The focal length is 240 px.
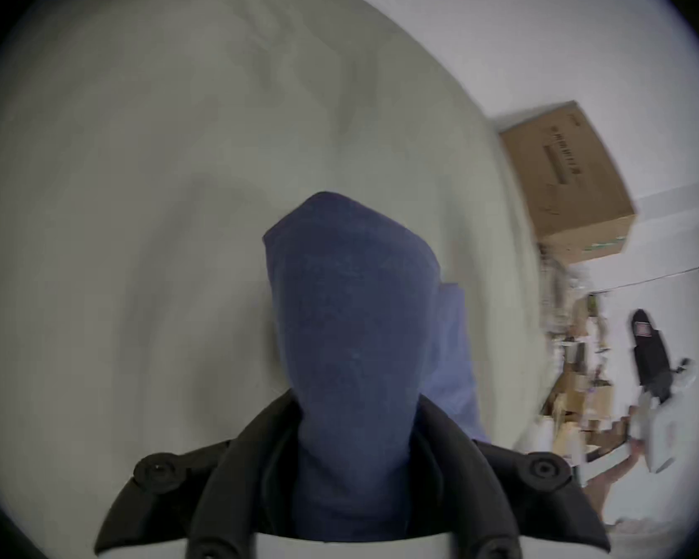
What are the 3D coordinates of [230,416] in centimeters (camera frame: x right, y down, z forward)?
(-6.3, 7.2, 10.2)

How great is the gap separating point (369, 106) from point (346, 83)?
0.039 meters

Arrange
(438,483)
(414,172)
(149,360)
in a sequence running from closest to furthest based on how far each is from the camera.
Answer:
(438,483) → (149,360) → (414,172)

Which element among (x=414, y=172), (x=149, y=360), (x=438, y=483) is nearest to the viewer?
(x=438, y=483)

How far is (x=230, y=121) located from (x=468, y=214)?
12.69 inches

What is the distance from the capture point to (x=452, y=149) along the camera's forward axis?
345mm

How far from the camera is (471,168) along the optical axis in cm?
38.5

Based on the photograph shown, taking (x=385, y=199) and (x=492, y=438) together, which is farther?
(x=492, y=438)

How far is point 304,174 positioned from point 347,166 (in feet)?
0.147

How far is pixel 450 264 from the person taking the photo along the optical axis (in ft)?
0.826

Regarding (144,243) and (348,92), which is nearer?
(144,243)

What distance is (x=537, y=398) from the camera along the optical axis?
513 mm

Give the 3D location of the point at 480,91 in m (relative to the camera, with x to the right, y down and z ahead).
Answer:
(0.549, -0.795, 0.693)

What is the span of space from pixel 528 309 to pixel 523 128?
962 millimetres

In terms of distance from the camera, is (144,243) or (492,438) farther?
(492,438)

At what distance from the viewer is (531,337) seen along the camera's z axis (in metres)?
0.475

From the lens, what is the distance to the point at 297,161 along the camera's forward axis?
15.3cm

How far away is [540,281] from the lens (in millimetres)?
688

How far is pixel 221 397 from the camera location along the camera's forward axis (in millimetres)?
102

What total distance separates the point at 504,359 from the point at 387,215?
1.061ft

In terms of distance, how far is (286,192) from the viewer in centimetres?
14.5

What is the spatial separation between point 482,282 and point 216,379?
331 millimetres

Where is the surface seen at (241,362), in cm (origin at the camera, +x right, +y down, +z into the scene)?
(-5.7, 4.4, 11.2)
